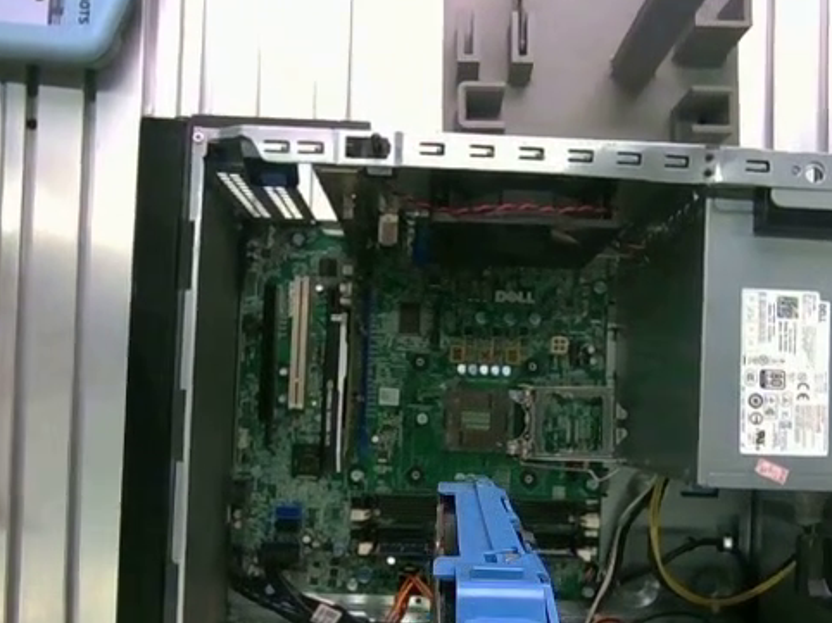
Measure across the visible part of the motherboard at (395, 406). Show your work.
Actual size ≈ 24.8 cm
Opposite edges: (237, 399), (616, 418)
Apparent size = √((616 - 237)² + (418 - 399)²) = 379 px
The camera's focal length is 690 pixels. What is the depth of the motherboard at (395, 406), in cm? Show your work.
Distance = focal length × actual size / apparent size = 690 × 24.8 / 379 = 45.2 cm
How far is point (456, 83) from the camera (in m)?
0.471
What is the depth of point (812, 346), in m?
0.321
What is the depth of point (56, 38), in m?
0.441
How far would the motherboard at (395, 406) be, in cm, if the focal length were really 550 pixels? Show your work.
Distance = focal length × actual size / apparent size = 550 × 24.8 / 379 = 36.0 cm
